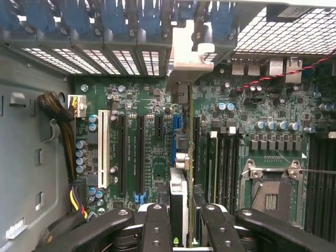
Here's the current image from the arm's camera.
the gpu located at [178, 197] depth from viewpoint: 0.129m
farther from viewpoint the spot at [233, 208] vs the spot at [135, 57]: the spot at [233, 208]
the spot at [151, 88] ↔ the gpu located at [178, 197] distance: 0.139m
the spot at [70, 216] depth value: 0.183m
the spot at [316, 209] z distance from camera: 0.246m
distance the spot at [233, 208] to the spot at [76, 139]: 0.199m
